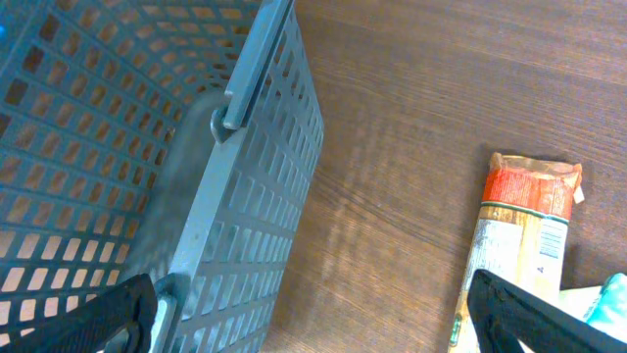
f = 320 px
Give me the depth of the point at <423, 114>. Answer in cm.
43.7 cm
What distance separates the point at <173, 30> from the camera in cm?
37.2 cm
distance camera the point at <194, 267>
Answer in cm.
15.0 cm
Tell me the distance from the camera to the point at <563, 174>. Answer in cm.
34.9 cm
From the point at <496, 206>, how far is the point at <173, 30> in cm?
42.1 cm
